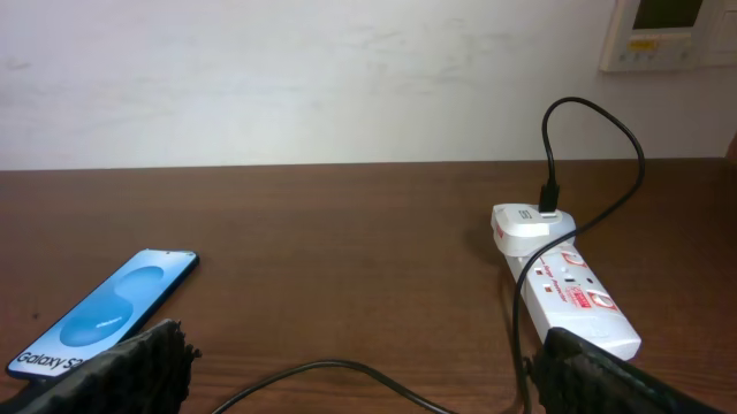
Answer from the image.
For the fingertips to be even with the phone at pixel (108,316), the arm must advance 18.2 centimeters.
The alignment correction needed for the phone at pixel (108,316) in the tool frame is 22.7 centimeters left and 15.3 centimeters down.
